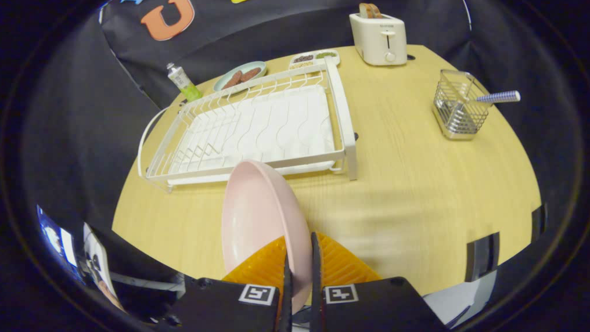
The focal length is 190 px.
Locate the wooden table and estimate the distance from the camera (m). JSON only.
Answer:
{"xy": [421, 192], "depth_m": 0.220}

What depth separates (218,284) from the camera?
0.066 meters

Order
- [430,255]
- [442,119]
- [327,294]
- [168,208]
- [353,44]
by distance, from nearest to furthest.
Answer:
[327,294] → [430,255] → [442,119] → [168,208] → [353,44]

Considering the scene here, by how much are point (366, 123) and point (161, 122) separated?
78.8cm

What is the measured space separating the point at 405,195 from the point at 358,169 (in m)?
0.085

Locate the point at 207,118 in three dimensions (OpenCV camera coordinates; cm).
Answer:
(-24.1, -14.8, 45.7)

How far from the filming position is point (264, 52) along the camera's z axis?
65.3cm

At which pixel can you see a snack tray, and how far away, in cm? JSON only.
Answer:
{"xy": [314, 57], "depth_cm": 53.0}

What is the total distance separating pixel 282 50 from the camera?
25.34 inches

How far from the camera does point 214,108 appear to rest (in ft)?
1.570

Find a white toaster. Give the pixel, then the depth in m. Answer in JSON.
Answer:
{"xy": [379, 36], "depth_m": 0.310}

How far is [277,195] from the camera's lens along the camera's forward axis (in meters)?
0.129

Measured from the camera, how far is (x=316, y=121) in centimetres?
34.4

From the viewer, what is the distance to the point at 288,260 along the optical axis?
104 mm

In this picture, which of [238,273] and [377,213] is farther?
[377,213]

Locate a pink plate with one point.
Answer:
(258, 221)

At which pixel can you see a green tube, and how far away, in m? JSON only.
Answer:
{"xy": [183, 82], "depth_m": 0.503}

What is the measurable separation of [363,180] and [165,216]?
404 millimetres

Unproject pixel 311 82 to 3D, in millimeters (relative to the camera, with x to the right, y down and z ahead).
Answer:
(41, -252, 444)

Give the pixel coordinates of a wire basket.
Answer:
(459,105)

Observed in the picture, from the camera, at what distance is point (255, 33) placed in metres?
0.562

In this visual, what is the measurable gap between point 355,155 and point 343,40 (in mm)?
687

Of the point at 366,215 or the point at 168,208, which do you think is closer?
the point at 366,215
